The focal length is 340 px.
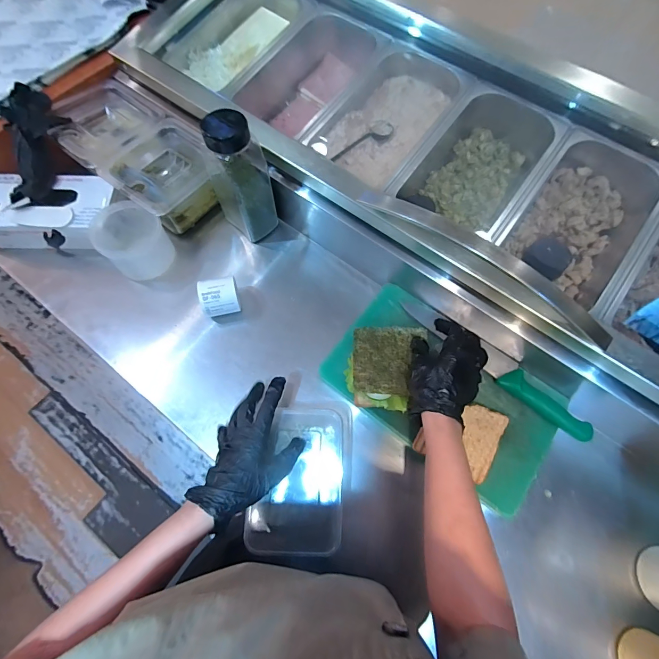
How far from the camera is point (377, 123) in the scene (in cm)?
63.0

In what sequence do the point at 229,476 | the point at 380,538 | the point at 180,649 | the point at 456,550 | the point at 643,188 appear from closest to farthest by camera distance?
1. the point at 180,649
2. the point at 456,550
3. the point at 229,476
4. the point at 380,538
5. the point at 643,188

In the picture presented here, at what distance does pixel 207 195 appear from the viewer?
2.009 ft

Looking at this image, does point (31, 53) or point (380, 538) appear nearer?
point (380, 538)

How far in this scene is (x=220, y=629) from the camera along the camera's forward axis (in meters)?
0.202

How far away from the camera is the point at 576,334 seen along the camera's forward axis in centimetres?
42.6

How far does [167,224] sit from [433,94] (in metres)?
0.535

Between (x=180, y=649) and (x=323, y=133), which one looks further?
(x=323, y=133)

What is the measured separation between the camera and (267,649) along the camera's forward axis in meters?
0.194

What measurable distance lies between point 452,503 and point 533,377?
278 millimetres

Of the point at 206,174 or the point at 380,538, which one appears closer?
the point at 380,538

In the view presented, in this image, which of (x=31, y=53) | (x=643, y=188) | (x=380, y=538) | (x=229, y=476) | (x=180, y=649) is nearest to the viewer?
(x=180, y=649)

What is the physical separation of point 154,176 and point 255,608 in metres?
0.605

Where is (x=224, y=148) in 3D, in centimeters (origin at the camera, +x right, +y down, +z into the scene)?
(-14.5, -25.0, 47.5)

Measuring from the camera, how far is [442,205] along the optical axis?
608mm

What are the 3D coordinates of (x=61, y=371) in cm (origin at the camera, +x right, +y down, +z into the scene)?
(-102.9, 16.0, 131.6)

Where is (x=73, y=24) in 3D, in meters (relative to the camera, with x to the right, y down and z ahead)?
(-0.481, -0.573, 0.644)

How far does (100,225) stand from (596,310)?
0.749 meters

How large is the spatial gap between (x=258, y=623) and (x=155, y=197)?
0.569m

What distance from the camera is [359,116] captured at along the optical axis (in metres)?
0.614

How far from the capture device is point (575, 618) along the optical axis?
1.809 ft

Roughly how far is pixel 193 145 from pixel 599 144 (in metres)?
0.691

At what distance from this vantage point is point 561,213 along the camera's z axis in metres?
0.592
